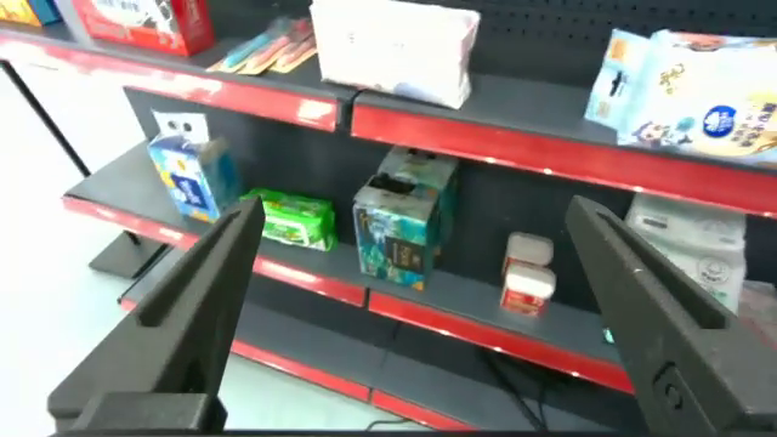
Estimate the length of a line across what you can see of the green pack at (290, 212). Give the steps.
Physical size ≈ 9.8 cm
Edges: (284, 243), (294, 195)
Apparent size = √((294 - 284)² + (243 - 195)²) = 49 px
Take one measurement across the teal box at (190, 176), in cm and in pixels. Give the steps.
Physical size ≈ 14.7 cm
Edges: (168, 188), (230, 157)
Apparent size = √((230 - 168)² + (188 - 157)²) = 69 px
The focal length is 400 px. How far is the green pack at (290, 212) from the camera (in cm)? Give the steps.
Depth = focal length × physical size / apparent size = 400 × 9.8 / 49 = 80.0 cm
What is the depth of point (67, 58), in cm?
64.4
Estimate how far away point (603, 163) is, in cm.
43.8
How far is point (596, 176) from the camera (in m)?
0.444
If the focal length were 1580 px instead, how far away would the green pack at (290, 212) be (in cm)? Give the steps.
Depth = focal length × physical size / apparent size = 1580 × 9.8 / 49 = 316.0 cm
